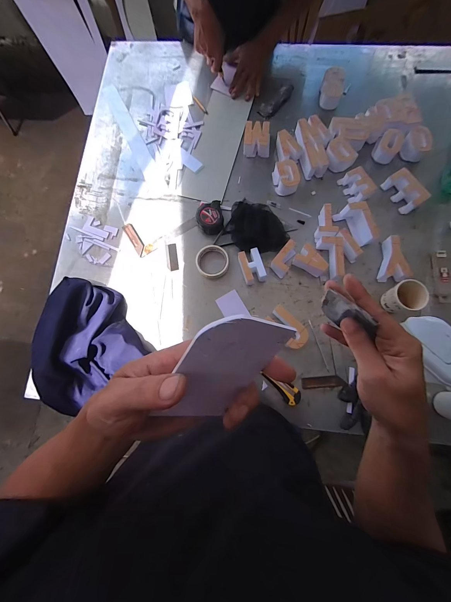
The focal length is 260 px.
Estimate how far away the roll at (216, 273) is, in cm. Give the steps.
Opposite edges: (212, 244), (212, 279)
Real span ≈ 9.7 cm
Span in pixels = 279 - 244 = 35 px
Distance from the camera = focal length · real span / span in pixels = 260 · 9.7 / 35 = 72.1 cm
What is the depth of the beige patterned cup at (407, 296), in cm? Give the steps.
Opposite edges: (380, 297), (429, 297)
Real span ≈ 12.2 cm
Span in pixels = 429 - 380 = 49 px
Distance from the camera = focal length · real span / span in pixels = 260 · 12.2 / 49 = 64.7 cm
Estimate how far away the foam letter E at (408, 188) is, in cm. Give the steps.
Opposite edges: (392, 174), (417, 207)
Real span ≈ 11.8 cm
Span in pixels = √((417 - 392)² + (207 - 174)²) = 41 px
Distance from the camera = focal length · real span / span in pixels = 260 · 11.8 / 41 = 74.8 cm
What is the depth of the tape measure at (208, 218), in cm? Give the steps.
Opposite edges: (213, 200), (213, 235)
Real span ≈ 10.0 cm
Span in pixels = 235 - 200 = 35 px
Distance from the camera = focal length · real span / span in pixels = 260 · 10.0 / 35 = 74.3 cm
